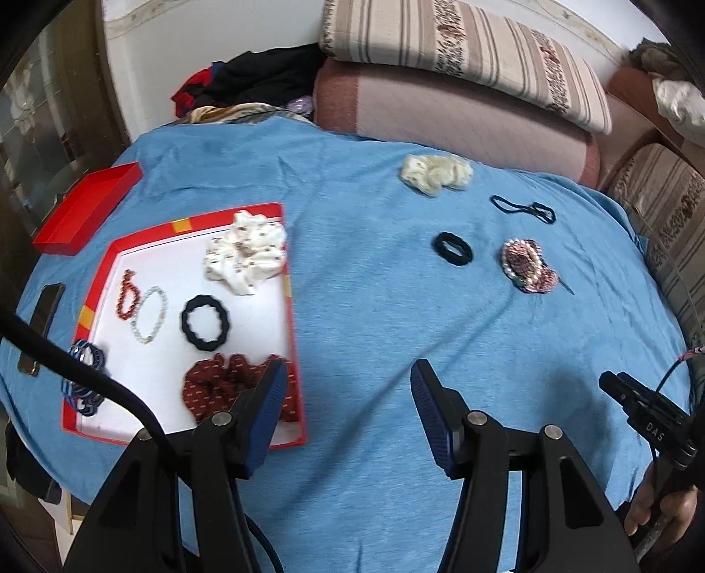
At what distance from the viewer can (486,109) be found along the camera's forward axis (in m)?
0.45

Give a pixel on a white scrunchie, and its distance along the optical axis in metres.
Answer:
(246, 258), 0.247 metres

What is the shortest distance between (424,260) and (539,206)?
0.32 meters

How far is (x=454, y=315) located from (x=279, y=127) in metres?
0.50

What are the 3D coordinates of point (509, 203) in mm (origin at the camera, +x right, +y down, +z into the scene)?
(279, -162, 397)

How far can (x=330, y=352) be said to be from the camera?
0.24 meters

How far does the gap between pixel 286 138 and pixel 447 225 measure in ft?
1.19

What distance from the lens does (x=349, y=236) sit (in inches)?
12.50

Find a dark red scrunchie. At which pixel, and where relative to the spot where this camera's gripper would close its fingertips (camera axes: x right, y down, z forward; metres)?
(229, 388), offset (-0.085, 0.031, 0.039)

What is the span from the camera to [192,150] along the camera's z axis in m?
0.43

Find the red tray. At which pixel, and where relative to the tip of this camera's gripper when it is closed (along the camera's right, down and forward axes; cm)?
[257, 323], offset (-8.6, -0.9, 11.0)

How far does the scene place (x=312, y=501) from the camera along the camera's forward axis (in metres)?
0.16

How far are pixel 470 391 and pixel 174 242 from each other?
1.247 feet

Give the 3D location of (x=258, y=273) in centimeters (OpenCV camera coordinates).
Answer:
(-8.8, -2.2, 25.0)

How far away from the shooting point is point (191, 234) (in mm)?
301

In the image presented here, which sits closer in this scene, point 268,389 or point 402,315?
point 268,389

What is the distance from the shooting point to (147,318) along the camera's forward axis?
0.23 meters

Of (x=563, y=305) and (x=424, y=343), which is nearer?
(x=424, y=343)

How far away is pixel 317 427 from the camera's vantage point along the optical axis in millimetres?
197
